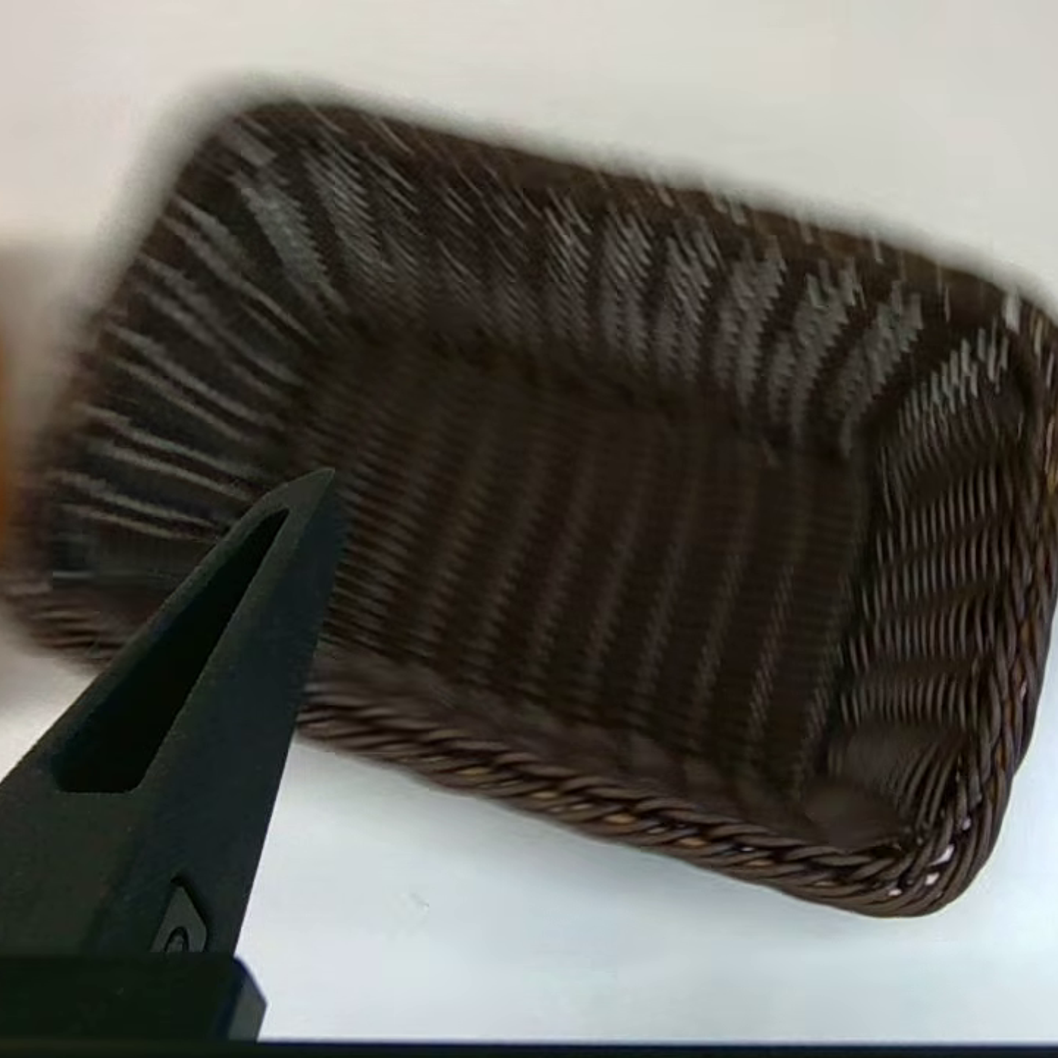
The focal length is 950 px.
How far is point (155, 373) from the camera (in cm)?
29.5
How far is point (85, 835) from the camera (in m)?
0.071
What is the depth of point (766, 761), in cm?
32.8
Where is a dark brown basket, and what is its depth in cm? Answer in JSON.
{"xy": [692, 423], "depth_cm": 35.8}
